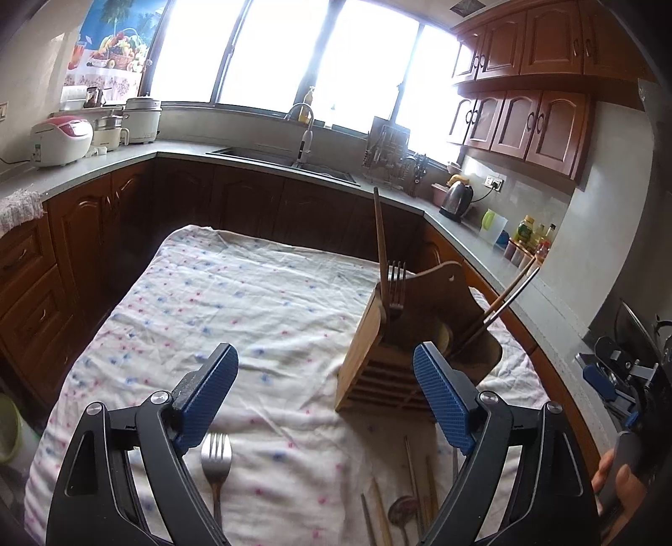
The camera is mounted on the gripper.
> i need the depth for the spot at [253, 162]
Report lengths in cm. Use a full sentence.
The z-distance from the camera to the spot at [253, 162] is 111.5 cm.
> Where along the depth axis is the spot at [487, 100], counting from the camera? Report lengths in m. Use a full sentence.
From the lens, the spot at [487, 100] is about 1.067 m away.
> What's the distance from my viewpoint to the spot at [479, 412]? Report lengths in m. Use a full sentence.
The spot at [479, 412] lies at roughly 0.064 m from the camera.
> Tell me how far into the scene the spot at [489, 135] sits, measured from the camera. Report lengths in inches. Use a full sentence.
Along the camera's viewing axis, the spot at [489, 135] is 42.4 in out.
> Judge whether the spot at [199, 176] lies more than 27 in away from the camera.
Yes
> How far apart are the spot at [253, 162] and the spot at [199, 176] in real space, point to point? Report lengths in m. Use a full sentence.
Taking depth into account, the spot at [253, 162] and the spot at [199, 176] are 0.282 m apart.
